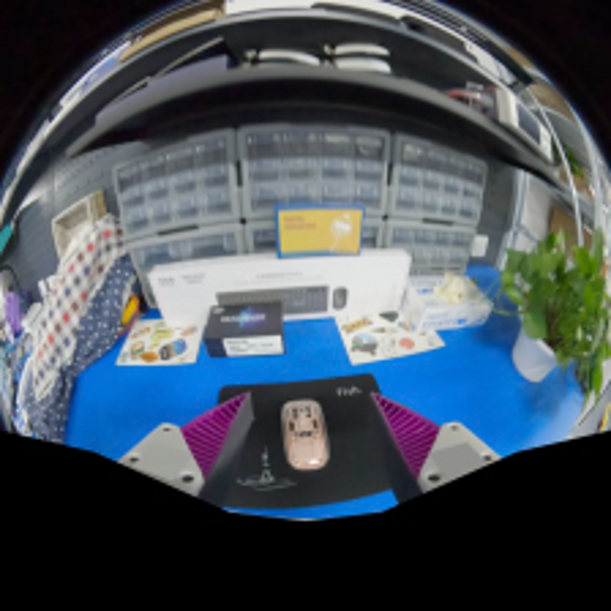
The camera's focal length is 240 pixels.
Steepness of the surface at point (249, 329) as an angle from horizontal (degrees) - 5 deg
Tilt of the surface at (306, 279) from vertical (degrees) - 1 deg
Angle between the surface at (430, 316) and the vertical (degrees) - 2 deg
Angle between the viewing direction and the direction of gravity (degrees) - 54 deg
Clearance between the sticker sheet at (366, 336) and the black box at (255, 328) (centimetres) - 11.4 cm
